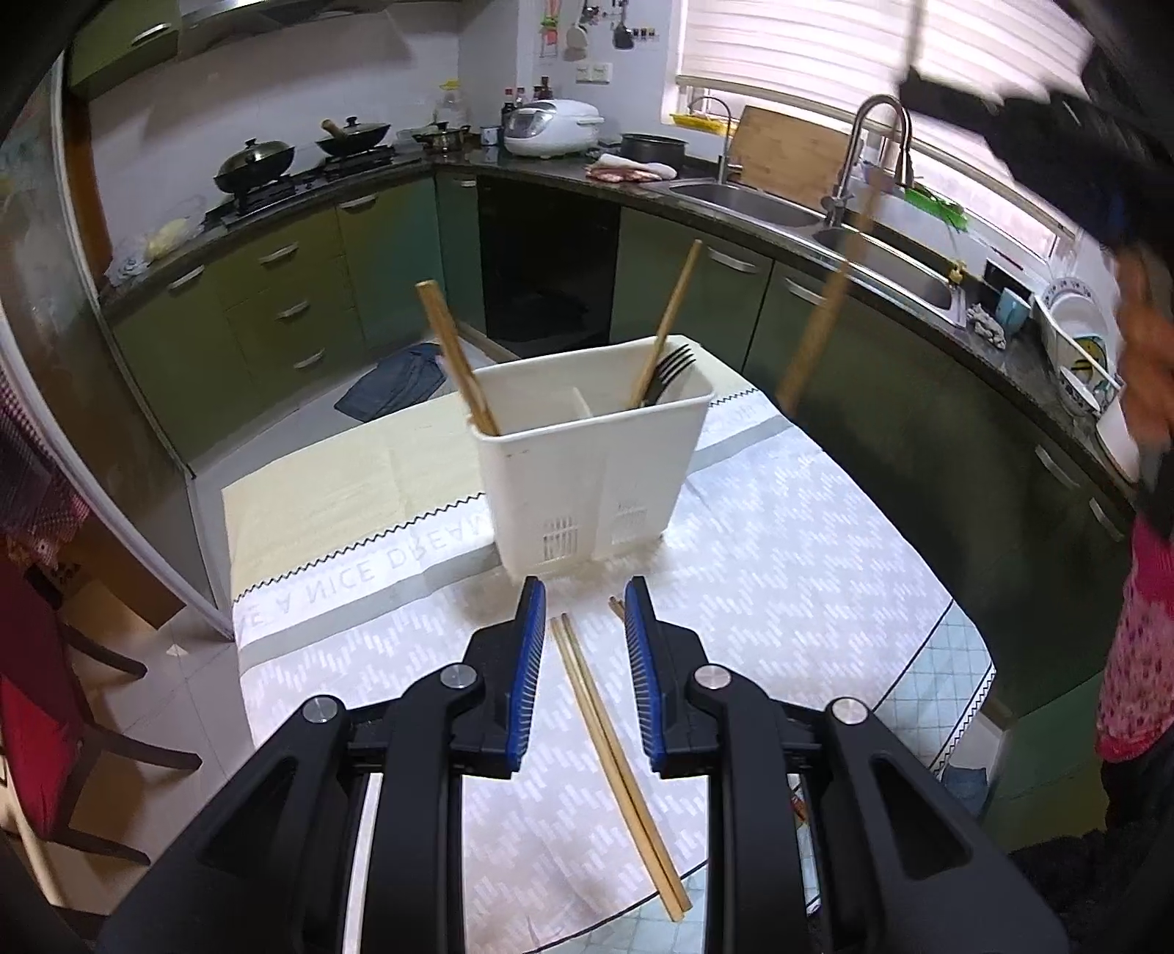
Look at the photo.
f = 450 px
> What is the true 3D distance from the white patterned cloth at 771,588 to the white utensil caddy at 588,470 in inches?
roughly 7.9 in
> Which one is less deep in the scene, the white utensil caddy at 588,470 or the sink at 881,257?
the white utensil caddy
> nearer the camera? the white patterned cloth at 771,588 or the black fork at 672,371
the black fork
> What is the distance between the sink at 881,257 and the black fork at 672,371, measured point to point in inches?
roughly 41.3 in
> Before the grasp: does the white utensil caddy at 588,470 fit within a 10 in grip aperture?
yes
